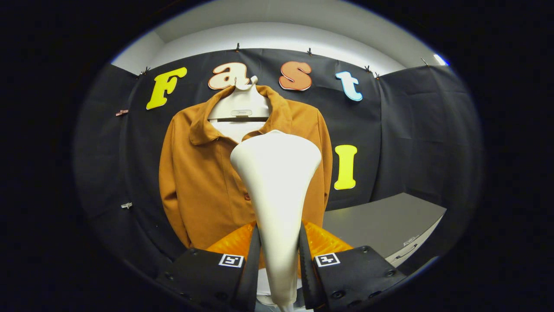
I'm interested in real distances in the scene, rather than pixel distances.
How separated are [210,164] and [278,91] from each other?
0.641 metres

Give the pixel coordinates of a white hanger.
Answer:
(240,106)

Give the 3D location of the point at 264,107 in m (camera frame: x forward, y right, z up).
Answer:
(0.306, -0.037, 0.145)

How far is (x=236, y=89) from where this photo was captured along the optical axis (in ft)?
0.972

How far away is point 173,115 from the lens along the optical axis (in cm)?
56.8

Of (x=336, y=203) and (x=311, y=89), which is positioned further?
(x=336, y=203)

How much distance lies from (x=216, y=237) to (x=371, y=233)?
0.417 m

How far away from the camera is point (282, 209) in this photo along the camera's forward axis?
113mm

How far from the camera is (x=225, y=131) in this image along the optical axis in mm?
275

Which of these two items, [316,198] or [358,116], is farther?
[358,116]

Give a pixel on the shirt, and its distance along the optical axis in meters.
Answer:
[203,182], 0.272 meters

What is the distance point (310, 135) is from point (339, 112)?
63.0cm

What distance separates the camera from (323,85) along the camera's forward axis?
2.426 feet

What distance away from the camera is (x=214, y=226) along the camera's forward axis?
27.6 centimetres

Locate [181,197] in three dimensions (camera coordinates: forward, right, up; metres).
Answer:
(0.258, -0.224, -0.092)

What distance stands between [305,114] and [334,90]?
25.75 inches

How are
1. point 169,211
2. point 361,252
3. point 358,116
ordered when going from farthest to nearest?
point 358,116
point 169,211
point 361,252

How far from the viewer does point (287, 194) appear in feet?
0.381

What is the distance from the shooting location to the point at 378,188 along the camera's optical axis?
925 mm
